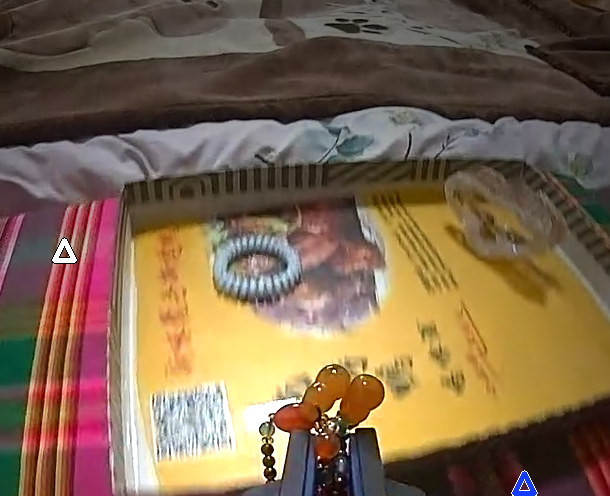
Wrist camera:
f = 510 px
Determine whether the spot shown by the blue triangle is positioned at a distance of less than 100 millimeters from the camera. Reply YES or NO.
NO
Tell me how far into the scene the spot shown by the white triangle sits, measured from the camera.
333 millimeters
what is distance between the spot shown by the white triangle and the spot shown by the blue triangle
325 millimeters
